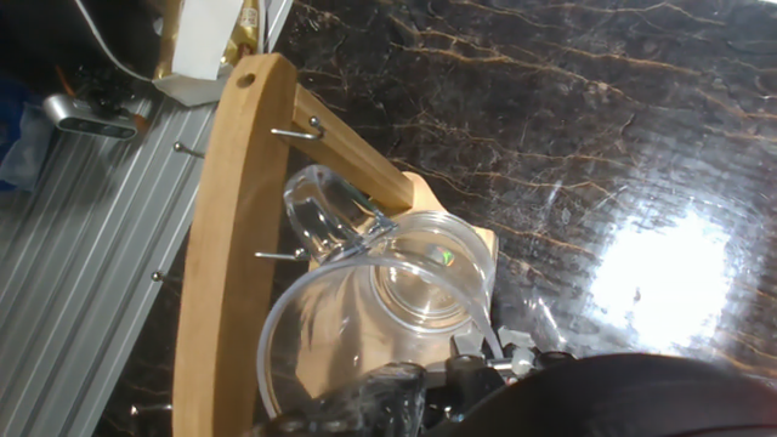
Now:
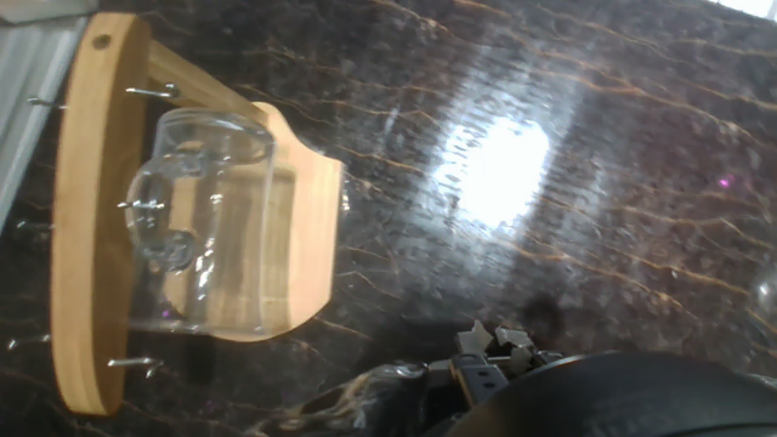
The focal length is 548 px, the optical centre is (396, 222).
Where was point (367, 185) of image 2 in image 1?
[525, 266]
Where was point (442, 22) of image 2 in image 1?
[615, 84]
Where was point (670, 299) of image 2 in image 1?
out of view
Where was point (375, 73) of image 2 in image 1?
[536, 142]
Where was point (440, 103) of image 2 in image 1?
[615, 174]
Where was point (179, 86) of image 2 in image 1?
[327, 140]
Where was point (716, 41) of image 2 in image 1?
out of view
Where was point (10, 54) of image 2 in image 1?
[179, 134]
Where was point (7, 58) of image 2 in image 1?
[177, 138]
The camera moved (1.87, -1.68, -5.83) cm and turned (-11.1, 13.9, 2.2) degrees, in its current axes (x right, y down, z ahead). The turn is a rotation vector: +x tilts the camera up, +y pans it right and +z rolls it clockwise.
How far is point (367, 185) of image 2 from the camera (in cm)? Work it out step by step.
Match in image 1: (525, 266)
Lens distortion: small
Corrected for the turn = (525, 266) rotated by (11.1, -13.9, -2.2) degrees = (389, 157)
Parallax in y = 157 - 185 = -28 px
Pixels from centre = 157 - 222 = -65 px
Depth = (focal length × move down - pixels from centre × move ahead) / parallax = (548 × (-1.68) - (-65) × (-5.83)) / (-28) = (-920.64 - 378.95) / (-28) = -1299.59 / (-28) = 46.4 cm
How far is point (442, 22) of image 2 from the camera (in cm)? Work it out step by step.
Match in image 1: (615, 84)
Lens distortion: small
Corrected for the turn = (615, 84) rotated by (11.1, -13.9, -2.2) degrees = (474, -29)
Parallax in y = -29 - 22 = -51 px
Pixels from centre = -29 - 222 = -251 px
Depth = (focal length × move down - pixels from centre × move ahead) / parallax = (548 × (-1.68) - (-251) × (-5.83)) / (-51) = (-920.64 - 1463.33) / (-51) = -2383.97 / (-51) = 46.7 cm
